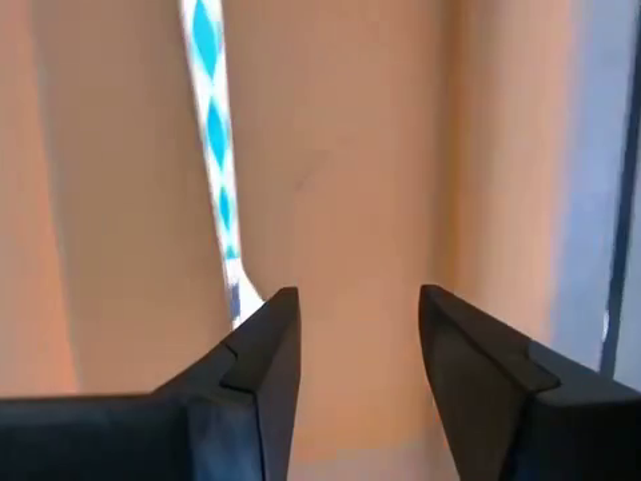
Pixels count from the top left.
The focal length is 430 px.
how far is it the spot @ (212, 147) to the orange tray @ (342, 174)
Measure in mm. Leave out the unit. 60
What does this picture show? A blurry close view shows two dark gripper fingers over an orange-tan surface, with a thin white item patterned with blue diamonds near the left finger.
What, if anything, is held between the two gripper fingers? Nothing is held between the fingers, which are open with a gap between them.
Range to the spot @ (212, 147) in mm? Leave out the unit. 173
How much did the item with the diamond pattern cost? Can't tell from the photo.
Less than 100 mm between the lens and the spot at (242, 142)? (Y/N) N
Give the depth of the spot at (504, 174) relative to the camera. Measure in mm. Leave out the unit. 194
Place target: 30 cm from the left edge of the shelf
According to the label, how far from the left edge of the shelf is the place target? The label puts the place target 30 cm from the left edge of the shelf.
